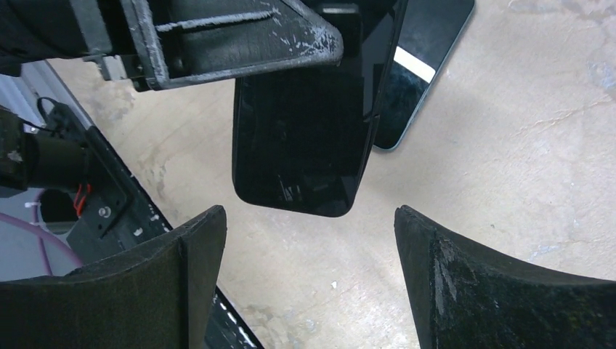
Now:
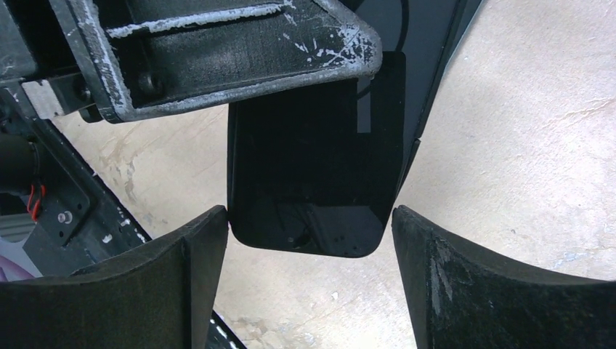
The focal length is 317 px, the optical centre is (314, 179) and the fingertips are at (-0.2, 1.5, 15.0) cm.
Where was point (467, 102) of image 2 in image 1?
[451, 113]
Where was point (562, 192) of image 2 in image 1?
[535, 191]
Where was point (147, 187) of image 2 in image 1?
[176, 187]
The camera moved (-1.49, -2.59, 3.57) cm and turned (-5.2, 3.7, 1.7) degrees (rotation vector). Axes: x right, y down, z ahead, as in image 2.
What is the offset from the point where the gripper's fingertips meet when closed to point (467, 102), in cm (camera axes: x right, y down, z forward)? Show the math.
In image 1: (451, 113)
Lens distortion: small
Corrected for the turn = (451, 113) rotated by (5.2, -3.7, -1.7) degrees = (428, 81)
Disparity in x = 428 - 467 = -39 px
Pixels from centre = 428 - 314 = 114 px
Depth = (focal length * move right - pixels from centre * move ahead) / disparity = (317 * (-1.49) - 114 * 3.57) / (-39) = (-472.33 - 406.98) / (-39) = -879.31 / (-39) = 22.5 cm
Right of the camera = (x - centre x) * depth / focal length = (467 - 314) * 22.5 / 317 = 10.9 cm
Down from the camera = (y - centre y) * depth / focal length = (102 - 179) * 22.5 / 317 = -5.5 cm
Offset = (right, down, depth) - fingertips = (10.9, -5.5, 22.5) - (-0.2, 1.5, 15.0) = (11.1, -7.0, 7.5) cm
Between the fingers? no
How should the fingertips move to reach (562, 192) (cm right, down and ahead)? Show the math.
In image 1: (535, 191)
Lens distortion: small
Corrected for the turn = (535, 191) rotated by (5.2, -3.7, -1.7) degrees = (506, 156)
Disparity in x = 506 - 562 = -56 px
Pixels from centre = 506 - 314 = 192 px
Depth = (focal length * move right - pixels from centre * move ahead) / disparity = (317 * (-1.49) - 192 * 3.57) / (-56) = (-472.33 - 685.44) / (-56) = -1157.77 / (-56) = 20.7 cm
Right of the camera ≈ 16.5 cm
Down from the camera ≈ 0.8 cm
Offset = (right, down, depth) - fingertips = (16.5, 0.8, 20.7) - (-0.2, 1.5, 15.0) = (16.7, -0.7, 5.7) cm
Between the fingers? no
